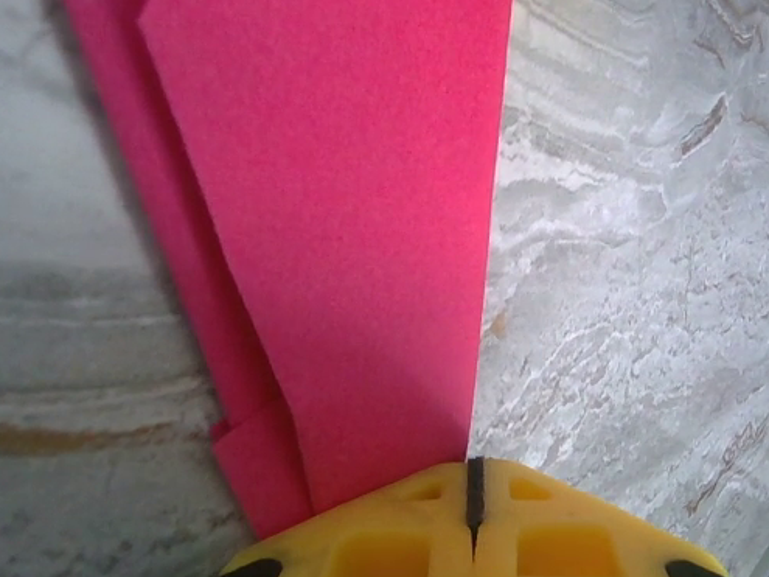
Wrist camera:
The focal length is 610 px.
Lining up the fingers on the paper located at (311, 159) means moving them 17 mm to the left and 55 mm up.
